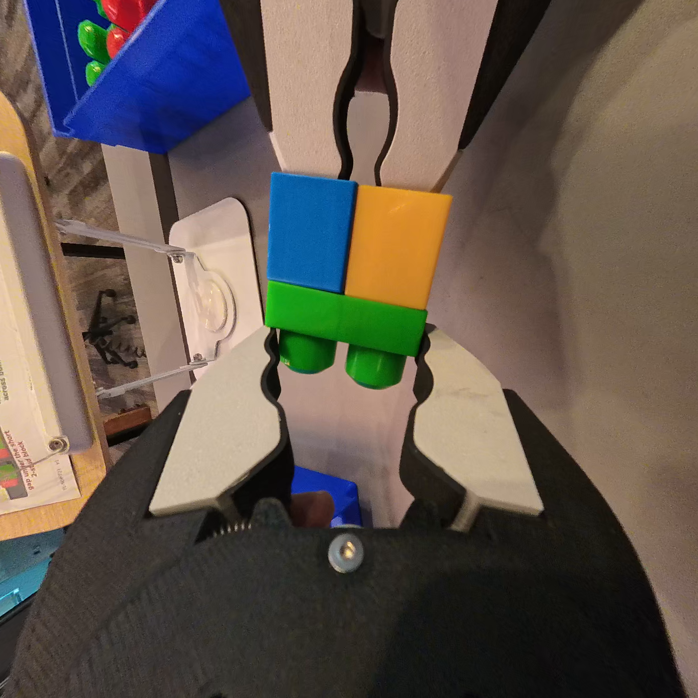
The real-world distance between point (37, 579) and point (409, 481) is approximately 293.4 inches.
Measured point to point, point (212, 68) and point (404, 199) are 10.1 inches apart.
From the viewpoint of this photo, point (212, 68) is 9.3 inches away.
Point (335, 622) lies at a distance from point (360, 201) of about 4.2 inches.
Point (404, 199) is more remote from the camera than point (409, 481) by 0.9 inches.
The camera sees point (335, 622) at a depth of 1.6 inches.
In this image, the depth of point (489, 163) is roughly 7.2 inches.
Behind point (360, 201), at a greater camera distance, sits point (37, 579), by 174.1 inches.
